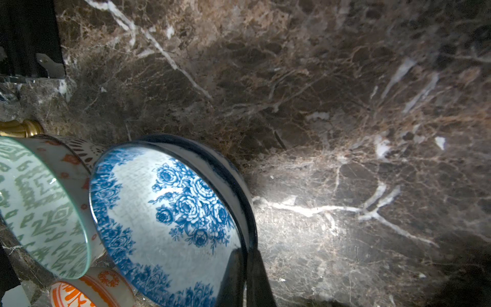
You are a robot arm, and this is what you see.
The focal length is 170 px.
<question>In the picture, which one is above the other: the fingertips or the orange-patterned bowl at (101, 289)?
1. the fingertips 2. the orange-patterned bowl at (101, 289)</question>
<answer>1</answer>
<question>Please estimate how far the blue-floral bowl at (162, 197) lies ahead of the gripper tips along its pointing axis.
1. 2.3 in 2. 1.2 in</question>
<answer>1</answer>
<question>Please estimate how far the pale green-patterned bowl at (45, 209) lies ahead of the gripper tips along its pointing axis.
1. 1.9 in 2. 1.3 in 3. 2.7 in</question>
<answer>3</answer>
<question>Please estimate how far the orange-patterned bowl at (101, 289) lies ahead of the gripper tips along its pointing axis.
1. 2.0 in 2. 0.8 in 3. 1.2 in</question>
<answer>1</answer>
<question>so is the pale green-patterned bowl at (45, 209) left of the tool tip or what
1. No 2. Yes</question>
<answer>2</answer>
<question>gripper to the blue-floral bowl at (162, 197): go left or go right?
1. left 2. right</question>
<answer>1</answer>
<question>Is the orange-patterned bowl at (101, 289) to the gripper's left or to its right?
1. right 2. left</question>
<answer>2</answer>
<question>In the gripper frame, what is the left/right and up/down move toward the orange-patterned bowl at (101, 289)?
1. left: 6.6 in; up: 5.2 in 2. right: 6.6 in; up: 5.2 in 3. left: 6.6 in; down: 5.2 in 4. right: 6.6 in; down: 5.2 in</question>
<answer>3</answer>
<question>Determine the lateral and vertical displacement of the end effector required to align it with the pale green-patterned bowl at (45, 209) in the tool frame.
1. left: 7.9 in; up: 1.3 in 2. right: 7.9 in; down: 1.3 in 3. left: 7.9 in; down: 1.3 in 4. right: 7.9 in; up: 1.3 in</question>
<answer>3</answer>
